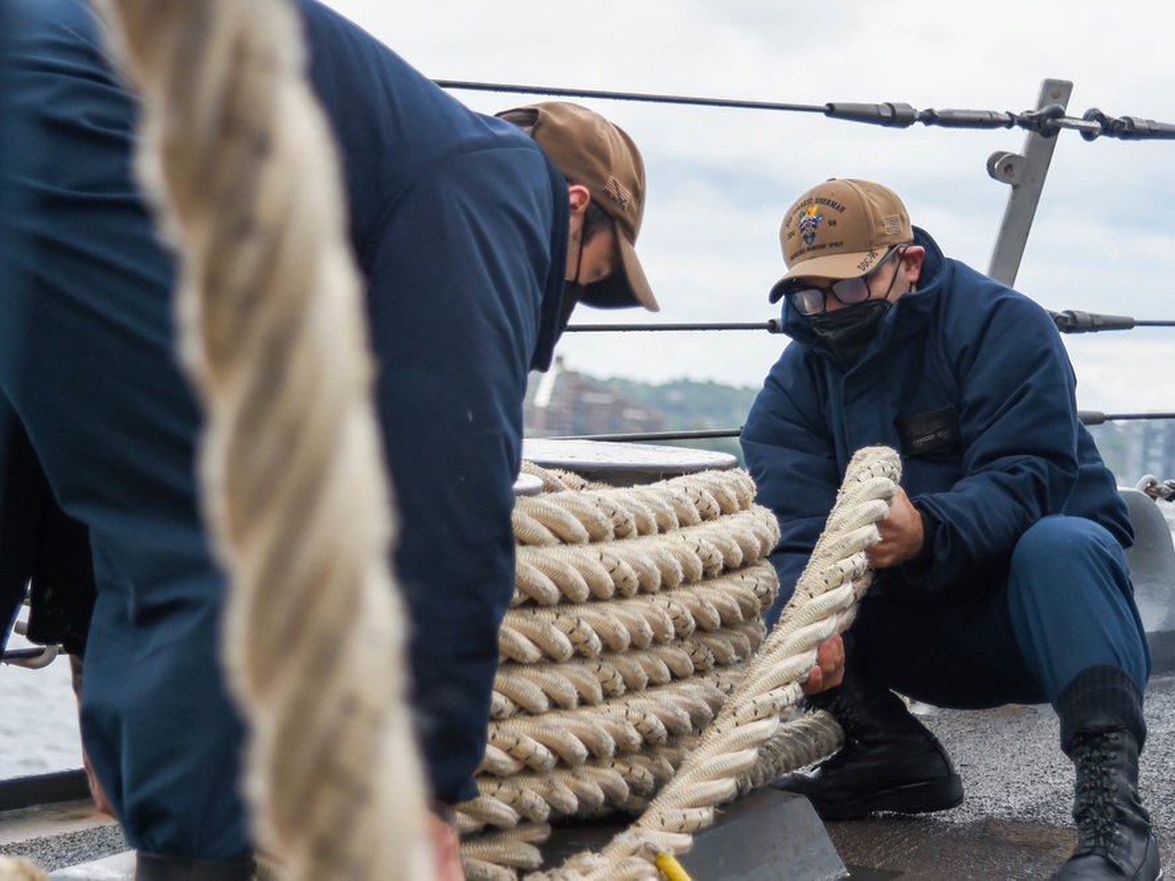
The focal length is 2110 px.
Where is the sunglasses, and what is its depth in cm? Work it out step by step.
Location: (839, 289)
Opposite edges: (793, 303), (905, 249)
Apparent size = sqrt((905 - 793)^2 + (303 - 249)^2) = 124 px
Actual size ≈ 18.6 cm
Distance = focal length * actual size / apparent size = 2110 * 18.6 / 124 = 316.5 cm
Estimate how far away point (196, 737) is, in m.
1.950
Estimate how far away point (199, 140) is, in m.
1.248
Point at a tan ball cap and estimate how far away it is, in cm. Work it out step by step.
Location: (608, 188)
Opposite edges: (568, 103), (650, 310)
Apparent size = sqrt((650 - 568)^2 + (310 - 103)^2) = 223 px
Actual size ≈ 26.5 cm
Distance = focal length * actual size / apparent size = 2110 * 26.5 / 223 = 250.7 cm
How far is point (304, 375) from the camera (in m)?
1.244
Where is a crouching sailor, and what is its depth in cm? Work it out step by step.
Location: (949, 524)
Opposite edges: (838, 180), (1076, 879)
Apparent size = sqrt((1076 - 838)^2 + (879 - 180)^2) = 738 px
Actual size ≈ 104.2 cm
Distance = focal length * actual size / apparent size = 2110 * 104.2 / 738 = 297.9 cm
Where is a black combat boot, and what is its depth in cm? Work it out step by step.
Location: (1106, 778)
Opposite edges: (1096, 667), (1114, 879)
Apparent size = sqrt((1114 - 1096)^2 + (879 - 667)^2) = 213 px
Actual size ≈ 26.6 cm
Distance = focal length * actual size / apparent size = 2110 * 26.6 / 213 = 263.5 cm
